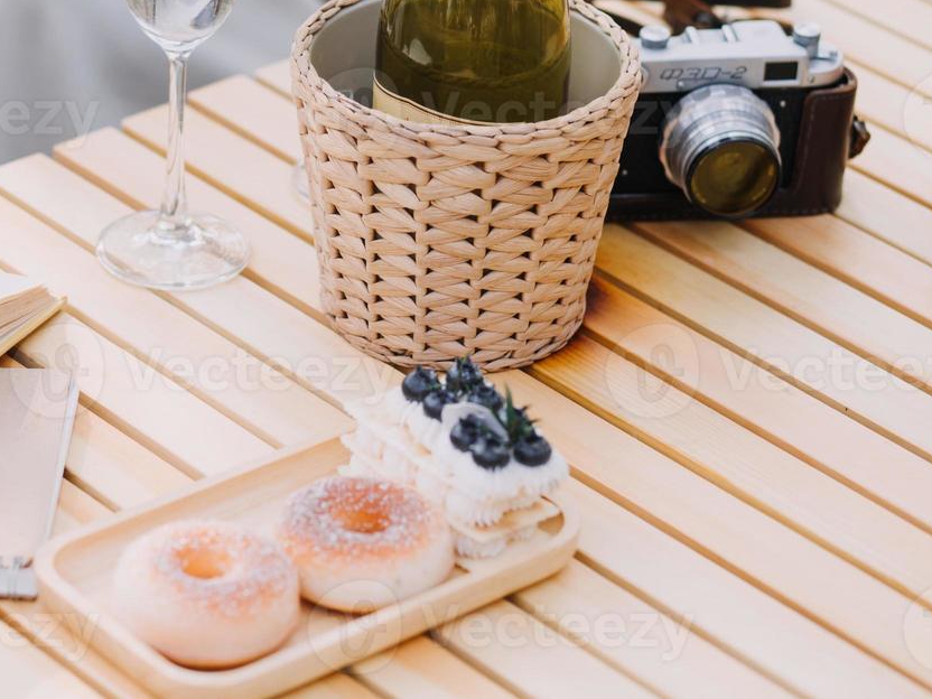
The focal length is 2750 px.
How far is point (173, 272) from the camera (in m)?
1.132
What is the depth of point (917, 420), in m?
1.043
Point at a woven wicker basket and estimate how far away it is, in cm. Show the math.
Pixel: (457, 201)
Opposite edges: (296, 102), (589, 277)
Size in pixels = √((589 − 296)² + (277 − 102)²) = 341 px
Actual size ≈ 12.8 cm
Depth = focal length × actual size ÷ size in pixels = 2750 × 12.8 ÷ 341 = 103.2 cm
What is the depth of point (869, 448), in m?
1.028
